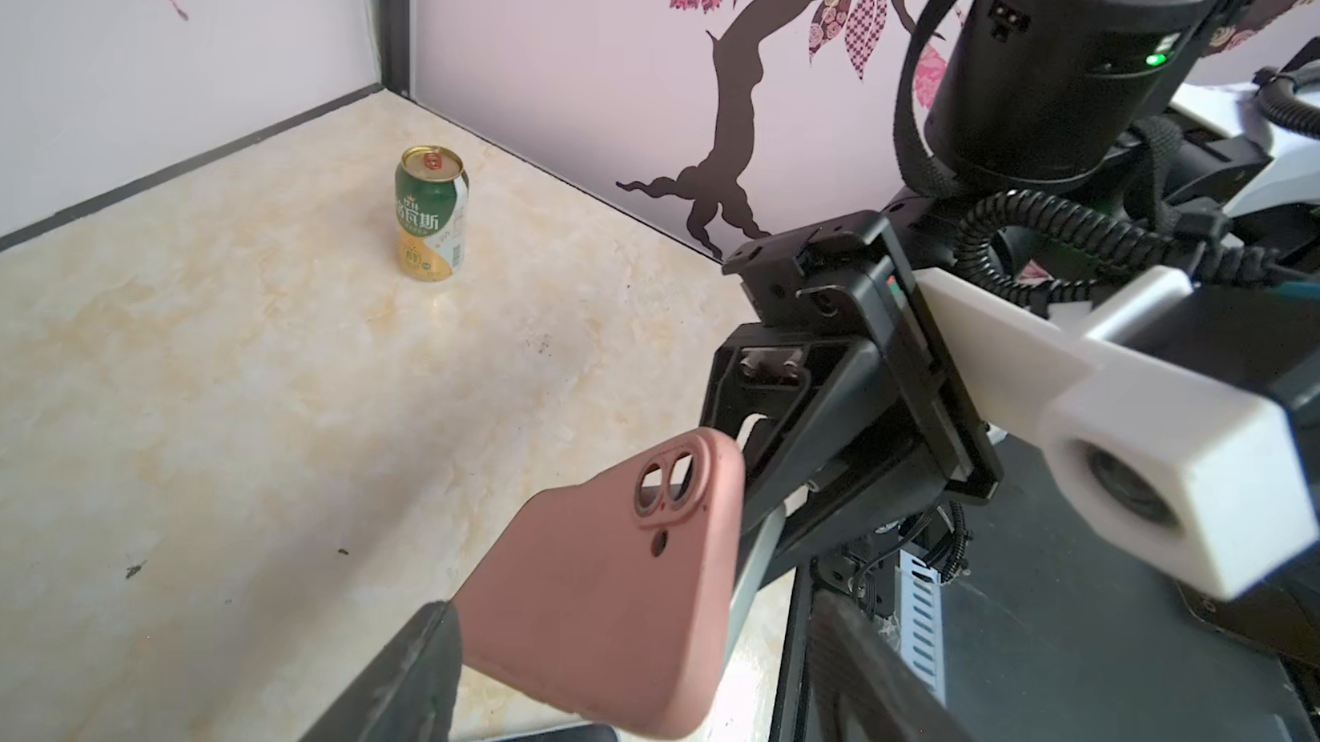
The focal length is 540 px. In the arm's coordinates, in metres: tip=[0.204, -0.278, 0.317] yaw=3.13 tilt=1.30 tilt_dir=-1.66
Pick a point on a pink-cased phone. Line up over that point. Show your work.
Pink-cased phone: at (610, 656)
Spot straight below the gripper: (573, 719)
Gap right in the image ≈ 0.008 m
Gap up in the image ≈ 0.011 m
Image right, in the arm's axes = (cos(yaw), sin(yaw)) = (cos(3.13), sin(3.13)) = (-1.000, 0.012)
Image up, in the arm's axes = (-sin(yaw), cos(yaw)) = (-0.012, -1.000)
Move = gap right × image right + gap up × image up = 0.008 × (-1.000, 0.012) + 0.011 × (-0.012, -1.000) = (-0.008, -0.011) m
Goal = tip + move = (0.204, -0.278) + (-0.008, -0.011) = (0.196, -0.289) m
Distance to move = √((-0.008)² + (-0.011)²) = 0.014 m
Lined up to begin with (within 0.02 m)? 0.014 < 0.02, so yes
